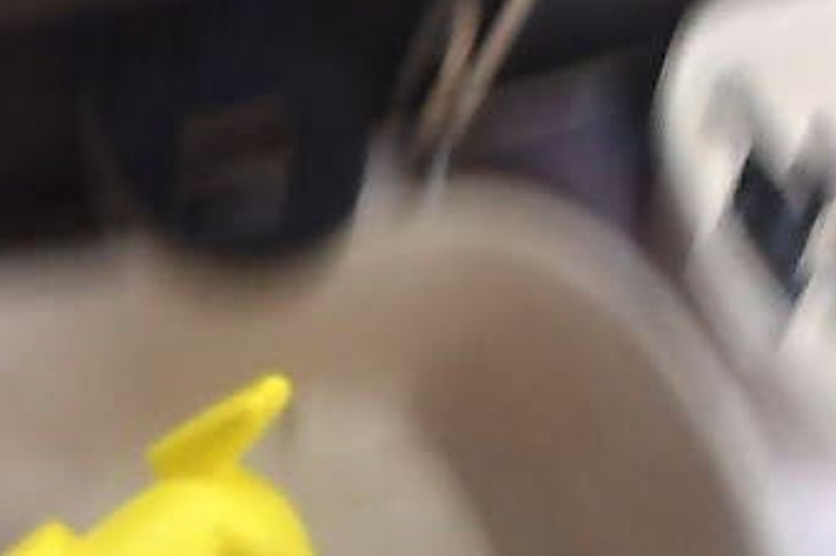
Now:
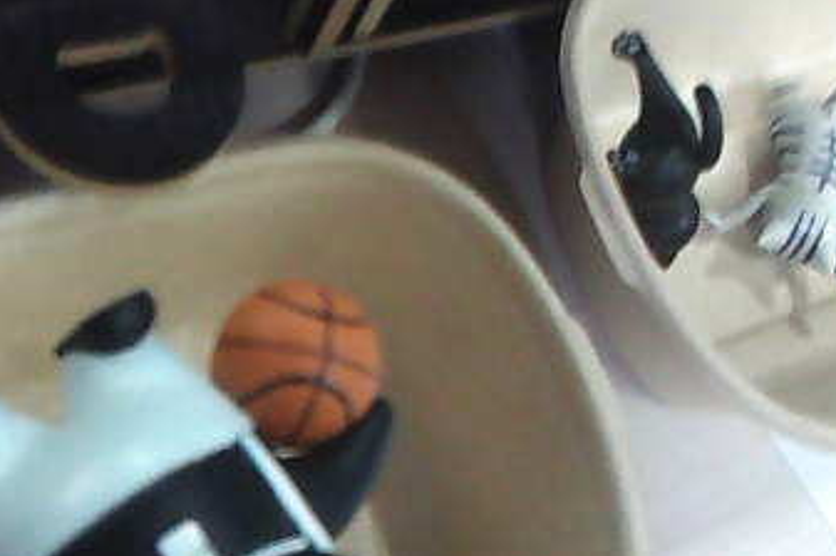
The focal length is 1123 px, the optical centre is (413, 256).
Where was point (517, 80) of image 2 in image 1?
[604, 144]
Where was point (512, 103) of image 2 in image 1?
[601, 166]
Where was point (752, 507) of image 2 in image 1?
out of view
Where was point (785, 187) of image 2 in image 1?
out of view
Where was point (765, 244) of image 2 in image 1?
out of view
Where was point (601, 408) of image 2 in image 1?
[756, 466]
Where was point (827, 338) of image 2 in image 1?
out of view
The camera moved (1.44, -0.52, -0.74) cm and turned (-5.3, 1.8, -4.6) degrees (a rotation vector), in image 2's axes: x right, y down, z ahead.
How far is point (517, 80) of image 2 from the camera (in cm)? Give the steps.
Same point in image 1: (604, 144)
Lens distortion: small
Corrected for the turn = (604, 144) rotated by (5.3, -1.8, 4.6) degrees = (583, 53)
Parallax in x = 583 - 517 = 66 px
Pixels from centre = 583 - 413 = 170 px
Depth = (focal length · move right - pixels from centre · move ahead) / parallax = (1123 · 1.44 - 170 · (-0.74)) / 66 = (1617.12 - (-125.8)) / 66 = 1742.92 / 66 = 26.4 cm
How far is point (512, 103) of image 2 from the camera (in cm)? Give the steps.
Same point in image 1: (601, 166)
Lens distortion: small
Corrected for the turn = (601, 166) rotated by (5.3, -1.8, 4.6) degrees = (578, 75)
Parallax in x = 578 - 512 = 66 px
Pixels from centre = 578 - 413 = 165 px
Depth = (focal length · move right - pixels from centre · move ahead) / parallax = (1123 · 1.44 - 165 · (-0.74)) / 66 = (1617.12 - (-122.1)) / 66 = 1739.22 / 66 = 26.4 cm
